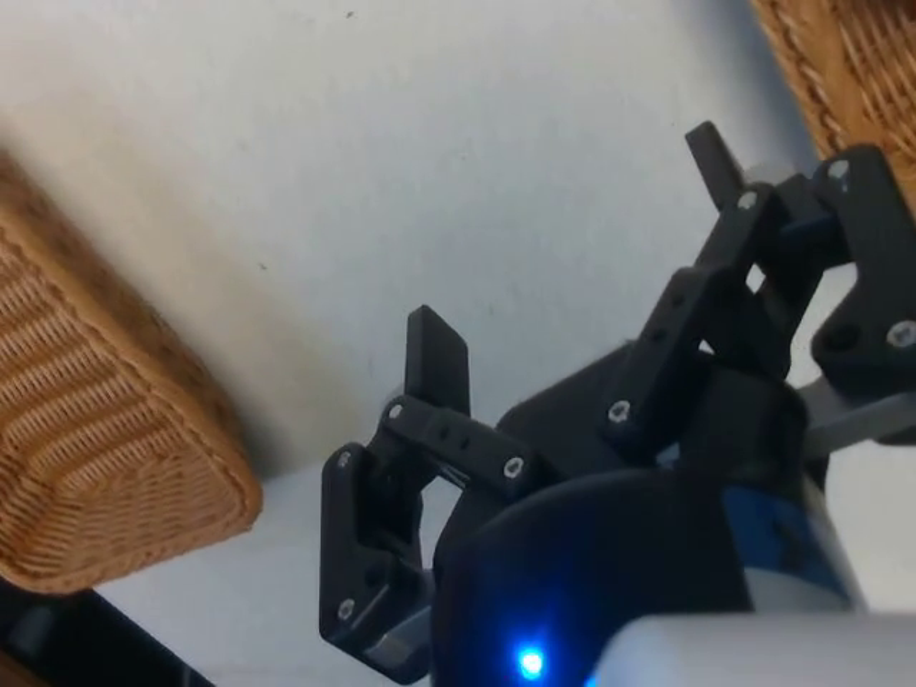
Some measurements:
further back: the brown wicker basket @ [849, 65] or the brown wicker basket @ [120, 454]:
the brown wicker basket @ [120, 454]
